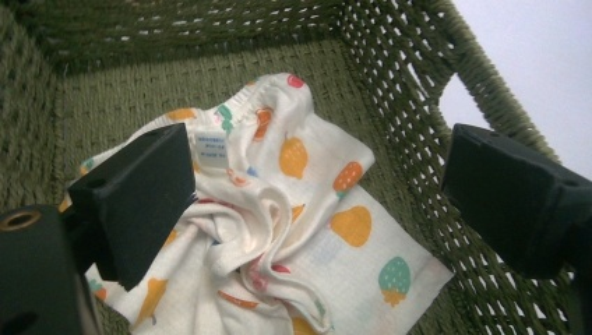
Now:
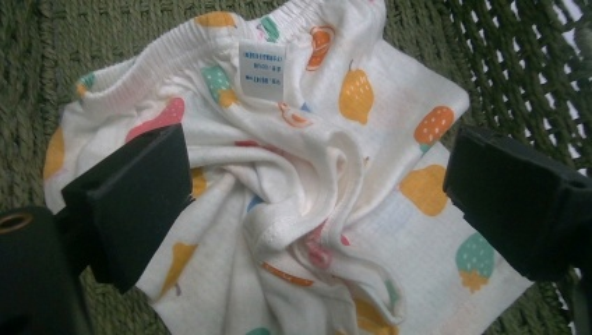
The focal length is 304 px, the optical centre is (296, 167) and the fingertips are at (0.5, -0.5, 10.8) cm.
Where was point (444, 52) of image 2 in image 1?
[363, 117]
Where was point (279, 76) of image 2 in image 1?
[224, 151]
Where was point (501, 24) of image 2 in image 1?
[394, 98]
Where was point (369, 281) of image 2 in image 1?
[297, 298]
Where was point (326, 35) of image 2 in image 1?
[267, 114]
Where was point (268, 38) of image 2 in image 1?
[224, 120]
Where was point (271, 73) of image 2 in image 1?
[218, 150]
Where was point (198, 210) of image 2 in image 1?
[168, 252]
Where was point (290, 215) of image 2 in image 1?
[234, 251]
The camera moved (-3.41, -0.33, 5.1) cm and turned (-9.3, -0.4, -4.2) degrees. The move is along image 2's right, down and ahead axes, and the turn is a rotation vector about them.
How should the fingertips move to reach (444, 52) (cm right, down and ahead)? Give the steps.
Match in image 1: (363, 117)
Lens distortion: small
With the camera's turn undone = (363, 117) rotated by (9.3, 0.4, 4.2) degrees = (373, 70)
Disparity in x = 373 - 444 = -71 px
Pixels from centre = 373 - 296 = 77 px
Depth = (focal length · move right - pixels from centre · move ahead) / disparity = (304 · (-3.41) - 77 · 5.1) / (-71) = (-1036.64 - 392.7) / (-71) = -1429.34 / (-71) = 20.1 cm
Right of the camera = (x - centre x) · depth / focal length = (444 - 296) · 20.1 / 304 = 9.8 cm
Down from the camera = (y - centre y) · depth / focal length = (52 - 167) · 20.1 / 304 = -7.6 cm
From the fingertips = (right, down, depth) - fingertips = (9.8, -7.6, 20.1) - (0.5, -0.5, 10.8) = (9.3, -7.1, 9.3) cm
Between the fingers? no
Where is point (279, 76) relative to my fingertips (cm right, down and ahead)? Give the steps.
Match in image 1: (224, 151)
Lens distortion: small
With the camera's turn undone = (224, 151) rotated by (9.3, 0.4, 4.2) degrees = (228, 95)
Disparity in x = 228 - 279 = -51 px
Pixels from centre = 228 - 296 = -68 px
Depth = (focal length · move right - pixels from centre · move ahead) / disparity = (304 · (-3.41) - (-68) · 5.1) / (-51) = (-1036.64 - (-346.8)) / (-51) = -689.84 / (-51) = 13.5 cm
Right of the camera = (x - centre x) · depth / focal length = (279 - 296) · 13.5 / 304 = -0.8 cm
Down from the camera = (y - centre y) · depth / focal length = (76 - 167) · 13.5 / 304 = -4.0 cm
From the fingertips = (right, down, depth) - fingertips = (-0.8, -4.0, 13.5) - (0.5, -0.5, 10.8) = (-1.3, -3.5, 2.7) cm
Between the fingers? no
